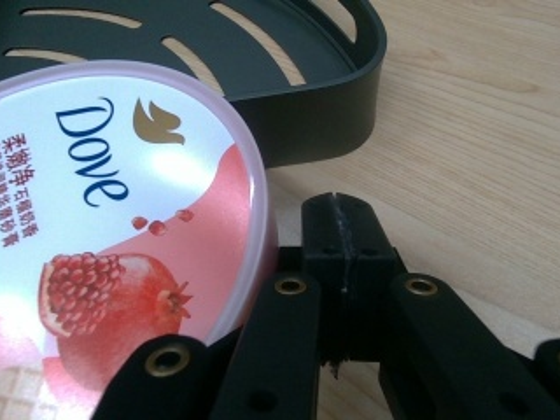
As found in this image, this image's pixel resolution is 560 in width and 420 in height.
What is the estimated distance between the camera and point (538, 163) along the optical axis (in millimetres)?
153

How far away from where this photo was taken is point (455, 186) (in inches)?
5.98

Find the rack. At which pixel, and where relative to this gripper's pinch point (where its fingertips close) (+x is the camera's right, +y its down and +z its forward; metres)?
[310, 97], offset (-0.002, -0.049, 0.023)

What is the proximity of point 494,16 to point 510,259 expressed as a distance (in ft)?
0.48

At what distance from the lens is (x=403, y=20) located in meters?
0.21

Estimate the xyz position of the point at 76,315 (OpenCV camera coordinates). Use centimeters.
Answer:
(-4.3, 2.2, 8.1)

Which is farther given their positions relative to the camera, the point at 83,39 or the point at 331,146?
the point at 83,39

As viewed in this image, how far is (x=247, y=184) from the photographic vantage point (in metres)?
0.09

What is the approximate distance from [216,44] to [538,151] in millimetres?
170

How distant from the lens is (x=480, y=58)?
18.7 centimetres

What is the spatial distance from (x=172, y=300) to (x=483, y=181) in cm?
13.1

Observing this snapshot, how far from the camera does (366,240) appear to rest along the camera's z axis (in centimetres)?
8.3

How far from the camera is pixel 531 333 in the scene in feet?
0.40

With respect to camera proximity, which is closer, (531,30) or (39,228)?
(39,228)

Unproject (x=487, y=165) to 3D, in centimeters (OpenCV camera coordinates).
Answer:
(8.7, -1.9, 15.5)

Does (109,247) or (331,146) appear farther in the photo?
(331,146)

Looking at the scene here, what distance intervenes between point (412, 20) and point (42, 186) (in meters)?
0.20

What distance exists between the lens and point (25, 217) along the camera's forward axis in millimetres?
89
